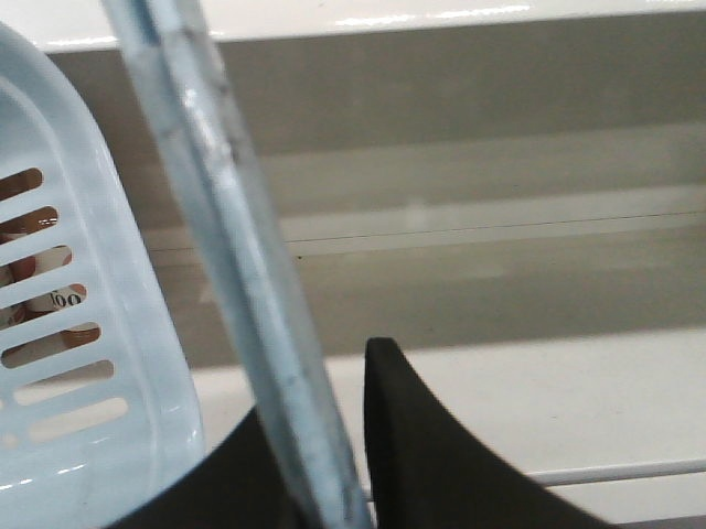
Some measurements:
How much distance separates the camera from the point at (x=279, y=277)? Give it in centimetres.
The distance between the lens and the point at (x=279, y=277) is 6.9 cm.
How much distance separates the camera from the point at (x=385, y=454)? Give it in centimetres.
The distance between the lens and the point at (x=385, y=454) is 8.2 cm.
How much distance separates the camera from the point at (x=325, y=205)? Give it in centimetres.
The distance between the lens and the point at (x=325, y=205) is 57.6 cm.
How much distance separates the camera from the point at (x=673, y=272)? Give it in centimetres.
The distance between the lens and the point at (x=673, y=272) is 55.8 cm.
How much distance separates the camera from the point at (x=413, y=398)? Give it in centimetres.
The distance between the lens and the point at (x=413, y=398) is 8.7 cm.
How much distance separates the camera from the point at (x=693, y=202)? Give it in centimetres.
The distance between the lens and the point at (x=693, y=202) is 62.1 cm.
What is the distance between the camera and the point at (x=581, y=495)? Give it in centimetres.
The depth of the point at (x=581, y=495) is 35.5 cm.
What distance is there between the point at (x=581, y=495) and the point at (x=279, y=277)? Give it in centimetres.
Straight-line distance, the point at (x=581, y=495) to the point at (x=279, y=277): 36.8 cm.
